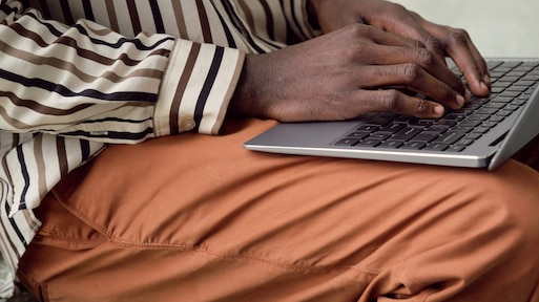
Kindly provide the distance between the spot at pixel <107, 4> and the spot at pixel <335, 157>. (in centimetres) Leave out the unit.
26.1
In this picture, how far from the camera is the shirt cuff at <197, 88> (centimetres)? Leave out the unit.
127.4
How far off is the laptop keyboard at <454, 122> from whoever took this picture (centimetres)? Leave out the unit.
126.2
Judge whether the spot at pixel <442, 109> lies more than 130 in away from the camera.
No
